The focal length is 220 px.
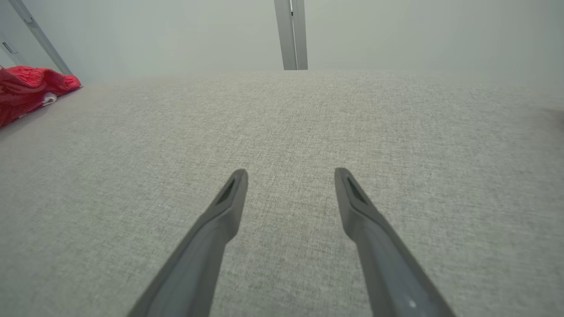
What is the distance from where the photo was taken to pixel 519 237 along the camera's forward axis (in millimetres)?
100

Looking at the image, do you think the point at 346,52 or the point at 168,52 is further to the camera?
the point at 168,52

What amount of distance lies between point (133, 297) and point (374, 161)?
0.527ft

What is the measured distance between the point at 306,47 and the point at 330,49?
6.5 centimetres

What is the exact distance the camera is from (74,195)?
173mm

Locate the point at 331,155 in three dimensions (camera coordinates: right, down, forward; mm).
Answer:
(36, -2, 158)

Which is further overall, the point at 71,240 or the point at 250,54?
the point at 250,54

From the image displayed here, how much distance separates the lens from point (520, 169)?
12.7cm

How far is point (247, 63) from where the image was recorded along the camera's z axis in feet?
2.14

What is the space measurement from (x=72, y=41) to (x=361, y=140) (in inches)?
46.65

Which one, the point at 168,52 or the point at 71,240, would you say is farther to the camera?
the point at 168,52

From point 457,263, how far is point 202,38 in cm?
75.2

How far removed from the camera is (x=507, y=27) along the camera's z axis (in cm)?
40.7

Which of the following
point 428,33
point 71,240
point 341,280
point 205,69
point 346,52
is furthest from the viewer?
point 205,69

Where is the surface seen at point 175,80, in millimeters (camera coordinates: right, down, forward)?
(-171, -125, 345)

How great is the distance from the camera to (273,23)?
0.56 metres

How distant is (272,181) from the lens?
0.485 ft

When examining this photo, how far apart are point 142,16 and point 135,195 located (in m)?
0.76

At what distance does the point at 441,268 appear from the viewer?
97 mm

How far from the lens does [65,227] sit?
0.15 m

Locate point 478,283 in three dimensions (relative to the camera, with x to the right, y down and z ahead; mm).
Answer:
(85, 55, 90)

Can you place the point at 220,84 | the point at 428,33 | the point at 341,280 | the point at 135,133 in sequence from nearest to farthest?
1. the point at 341,280
2. the point at 135,133
3. the point at 220,84
4. the point at 428,33

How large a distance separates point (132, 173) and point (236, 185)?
0.437 ft
